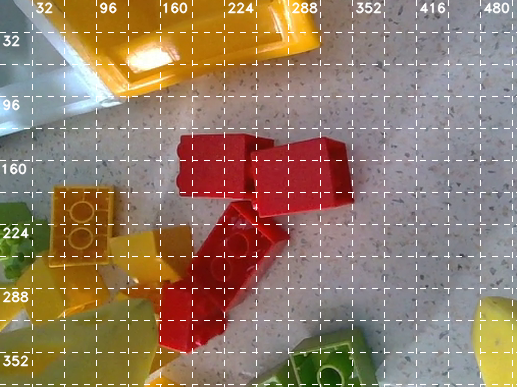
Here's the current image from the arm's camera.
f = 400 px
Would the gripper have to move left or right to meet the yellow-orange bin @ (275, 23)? left
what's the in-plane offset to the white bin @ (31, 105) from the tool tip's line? left: 16.9 cm, up: 0.2 cm
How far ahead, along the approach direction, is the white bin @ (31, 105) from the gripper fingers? approx. 16.2 cm
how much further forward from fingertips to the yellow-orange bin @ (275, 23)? approx. 11.9 cm
